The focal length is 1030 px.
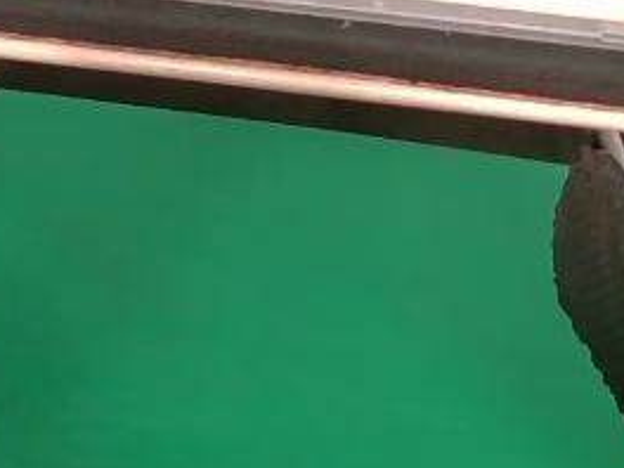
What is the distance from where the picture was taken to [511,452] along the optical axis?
62.2 cm

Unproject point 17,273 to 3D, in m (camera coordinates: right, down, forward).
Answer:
(-0.195, 0.026, 0.667)

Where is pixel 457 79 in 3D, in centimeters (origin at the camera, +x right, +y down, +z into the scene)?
(13.7, -15.1, 100.7)

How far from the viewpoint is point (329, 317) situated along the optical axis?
680mm

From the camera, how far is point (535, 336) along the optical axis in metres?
0.70

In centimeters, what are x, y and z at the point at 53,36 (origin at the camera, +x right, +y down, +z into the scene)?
(-26.2, -19.9, 100.4)

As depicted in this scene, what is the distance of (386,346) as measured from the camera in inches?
26.32

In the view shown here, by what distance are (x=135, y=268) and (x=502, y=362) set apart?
24.2cm

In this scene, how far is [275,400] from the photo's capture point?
24.48 inches

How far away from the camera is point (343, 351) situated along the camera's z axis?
66.1 centimetres

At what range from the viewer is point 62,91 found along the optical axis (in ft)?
3.38

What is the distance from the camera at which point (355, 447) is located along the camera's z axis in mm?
606

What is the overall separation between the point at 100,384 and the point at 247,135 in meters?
0.28

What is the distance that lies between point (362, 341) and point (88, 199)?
8.69 inches

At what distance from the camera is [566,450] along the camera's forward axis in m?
0.63

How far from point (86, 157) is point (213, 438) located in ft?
0.89

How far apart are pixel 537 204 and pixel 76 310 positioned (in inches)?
14.20
